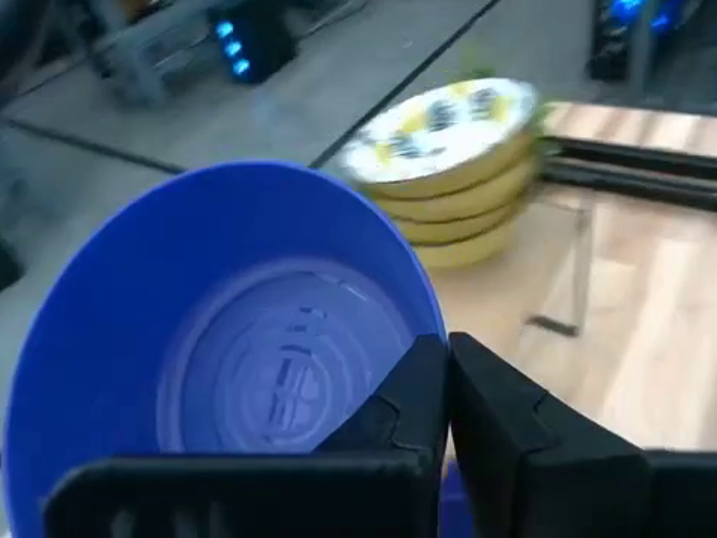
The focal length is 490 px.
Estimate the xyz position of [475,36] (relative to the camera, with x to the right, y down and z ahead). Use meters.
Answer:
(0.776, -1.529, 3.124)

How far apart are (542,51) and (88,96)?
11.819ft

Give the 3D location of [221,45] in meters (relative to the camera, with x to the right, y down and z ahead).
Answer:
(-0.950, -1.573, 3.509)

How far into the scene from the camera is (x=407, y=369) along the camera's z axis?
8.4 cm

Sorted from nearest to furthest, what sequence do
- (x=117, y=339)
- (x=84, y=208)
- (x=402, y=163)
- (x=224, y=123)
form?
(x=117, y=339) → (x=402, y=163) → (x=84, y=208) → (x=224, y=123)

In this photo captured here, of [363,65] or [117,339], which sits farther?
[363,65]

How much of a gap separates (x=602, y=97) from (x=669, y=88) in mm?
287

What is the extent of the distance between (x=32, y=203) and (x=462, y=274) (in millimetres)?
3286

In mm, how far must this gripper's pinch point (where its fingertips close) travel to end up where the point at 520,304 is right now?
219

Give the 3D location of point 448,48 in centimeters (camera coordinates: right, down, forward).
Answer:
(59.1, -142.8, 309.5)

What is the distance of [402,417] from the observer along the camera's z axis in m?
0.066

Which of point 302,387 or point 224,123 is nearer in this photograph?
point 302,387

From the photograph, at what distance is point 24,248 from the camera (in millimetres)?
2594

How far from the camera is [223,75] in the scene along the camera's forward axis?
3.798m

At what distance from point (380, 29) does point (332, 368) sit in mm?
4008

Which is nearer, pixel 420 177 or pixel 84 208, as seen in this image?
pixel 420 177

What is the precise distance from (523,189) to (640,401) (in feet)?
0.781

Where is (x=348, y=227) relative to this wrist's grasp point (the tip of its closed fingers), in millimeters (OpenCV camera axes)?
(-23, -32, 33)

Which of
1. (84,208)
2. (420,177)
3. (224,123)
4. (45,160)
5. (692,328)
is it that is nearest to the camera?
(420,177)

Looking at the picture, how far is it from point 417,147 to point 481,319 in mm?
119

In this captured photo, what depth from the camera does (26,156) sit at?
11.638 feet

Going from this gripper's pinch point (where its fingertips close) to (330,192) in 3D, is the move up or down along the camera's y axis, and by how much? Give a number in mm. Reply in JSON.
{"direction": "up", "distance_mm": 41}

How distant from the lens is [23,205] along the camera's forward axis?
118.00 inches

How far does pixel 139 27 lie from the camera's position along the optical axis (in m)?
3.569

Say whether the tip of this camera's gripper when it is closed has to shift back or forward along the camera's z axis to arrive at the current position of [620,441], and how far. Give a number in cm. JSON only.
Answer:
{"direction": "back", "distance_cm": 5.0}

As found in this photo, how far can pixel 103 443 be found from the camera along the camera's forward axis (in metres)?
0.144

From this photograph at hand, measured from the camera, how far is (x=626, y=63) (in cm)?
221.4
